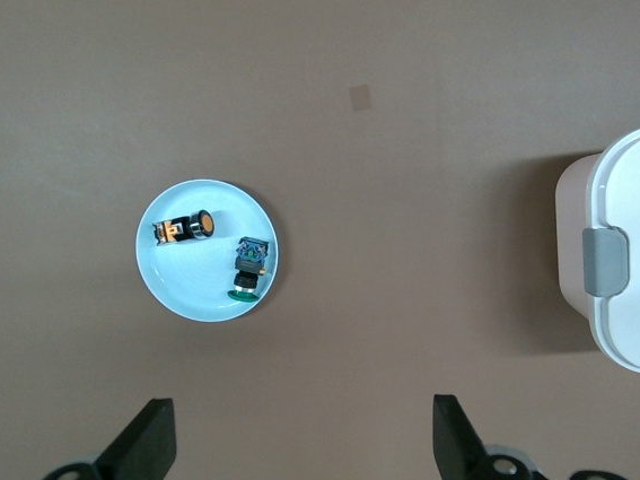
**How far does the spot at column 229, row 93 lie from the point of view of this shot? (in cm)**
55.3 centimetres.

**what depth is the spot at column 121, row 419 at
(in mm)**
631 millimetres.

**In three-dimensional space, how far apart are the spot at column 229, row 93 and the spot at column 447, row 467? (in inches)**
20.3 inches.

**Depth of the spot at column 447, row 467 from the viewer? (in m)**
0.129 metres.

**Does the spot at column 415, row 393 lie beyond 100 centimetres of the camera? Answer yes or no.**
No.

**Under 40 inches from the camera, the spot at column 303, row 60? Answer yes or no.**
Yes.

